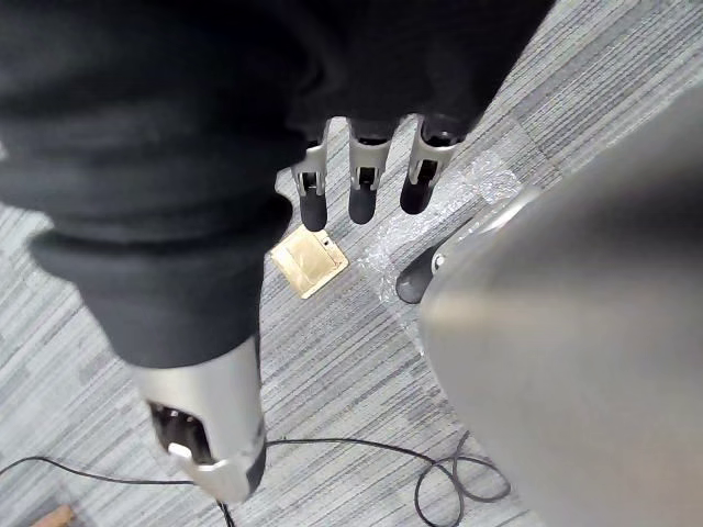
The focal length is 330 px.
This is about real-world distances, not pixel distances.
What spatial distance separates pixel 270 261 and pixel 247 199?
0.575m

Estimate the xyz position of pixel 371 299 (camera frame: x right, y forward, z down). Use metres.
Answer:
(0.052, 0.580, 0.041)

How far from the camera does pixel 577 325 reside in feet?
0.254

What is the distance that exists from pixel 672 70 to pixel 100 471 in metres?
1.250

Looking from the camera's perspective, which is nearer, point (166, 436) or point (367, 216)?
point (166, 436)

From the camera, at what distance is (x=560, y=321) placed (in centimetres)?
8.7

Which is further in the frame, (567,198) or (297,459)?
(297,459)

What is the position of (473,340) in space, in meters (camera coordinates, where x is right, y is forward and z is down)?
(0.041, 0.105, 0.021)

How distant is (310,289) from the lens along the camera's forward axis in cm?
59.8

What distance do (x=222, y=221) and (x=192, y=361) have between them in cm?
2.6

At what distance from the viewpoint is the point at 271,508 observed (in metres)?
0.636

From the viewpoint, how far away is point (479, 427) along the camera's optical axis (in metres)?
0.105

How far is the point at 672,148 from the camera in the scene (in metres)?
0.064

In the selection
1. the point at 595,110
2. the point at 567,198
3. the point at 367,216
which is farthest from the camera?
the point at 595,110

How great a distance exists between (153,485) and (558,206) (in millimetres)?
863

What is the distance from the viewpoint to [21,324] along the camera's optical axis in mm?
723

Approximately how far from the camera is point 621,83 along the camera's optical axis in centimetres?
49.2

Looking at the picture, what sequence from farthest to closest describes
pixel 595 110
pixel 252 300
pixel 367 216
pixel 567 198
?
pixel 595 110
pixel 367 216
pixel 567 198
pixel 252 300

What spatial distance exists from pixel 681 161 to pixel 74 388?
93.6 cm

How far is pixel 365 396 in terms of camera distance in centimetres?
59.1

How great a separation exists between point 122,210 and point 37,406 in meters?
0.984

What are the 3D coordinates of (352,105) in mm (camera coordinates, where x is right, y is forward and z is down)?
(2, 65, -33)
